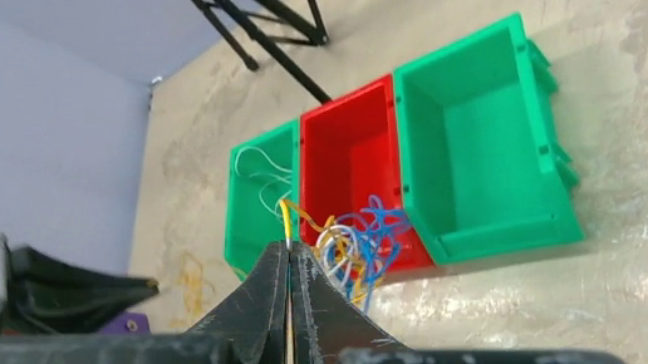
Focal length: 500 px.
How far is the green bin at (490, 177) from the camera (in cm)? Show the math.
Physical size ~ 18.2 cm
Edge pixels: (460, 40), (503, 252)
Size in pixels = sqrt((503 - 460)**2 + (252 - 40)**2) = 216 px
Depth = focal length * physical size / size in pixels = 500 * 18.2 / 216 = 42.1 cm
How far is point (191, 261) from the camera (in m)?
0.757
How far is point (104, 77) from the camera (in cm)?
103.7
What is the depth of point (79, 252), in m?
0.904
